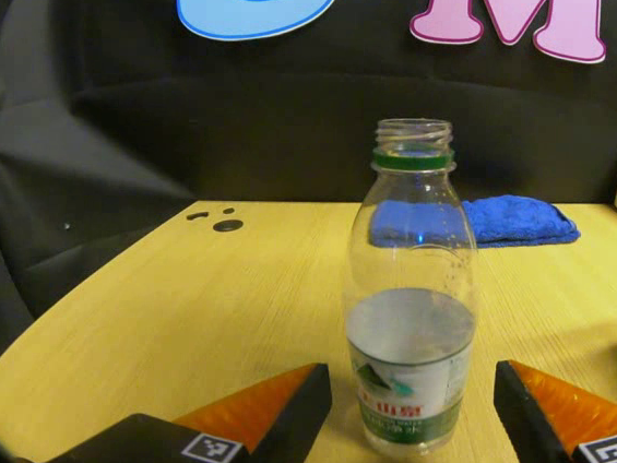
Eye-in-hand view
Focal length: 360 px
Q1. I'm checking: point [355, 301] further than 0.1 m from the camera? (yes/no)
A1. yes

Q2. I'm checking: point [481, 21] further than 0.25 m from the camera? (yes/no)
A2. yes

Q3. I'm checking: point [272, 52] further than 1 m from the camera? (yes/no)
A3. no

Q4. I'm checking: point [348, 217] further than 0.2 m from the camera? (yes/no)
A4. yes

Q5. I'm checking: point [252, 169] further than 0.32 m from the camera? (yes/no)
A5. yes

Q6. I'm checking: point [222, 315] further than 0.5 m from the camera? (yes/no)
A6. no

